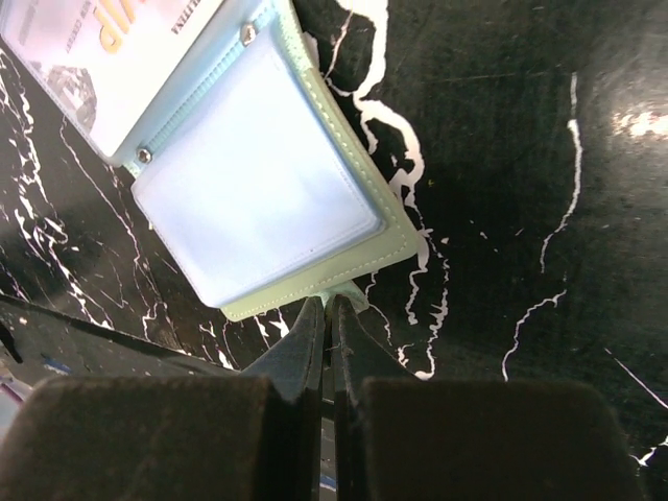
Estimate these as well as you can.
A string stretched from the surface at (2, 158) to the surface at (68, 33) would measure 4.9 inches.
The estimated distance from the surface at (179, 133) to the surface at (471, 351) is 5.1 inches.
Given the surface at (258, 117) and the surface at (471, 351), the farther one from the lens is the surface at (471, 351).
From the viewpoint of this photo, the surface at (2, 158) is 8.5 inches away.
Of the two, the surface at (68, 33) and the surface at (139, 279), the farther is the surface at (139, 279).
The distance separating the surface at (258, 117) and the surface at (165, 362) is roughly 8.2 inches.
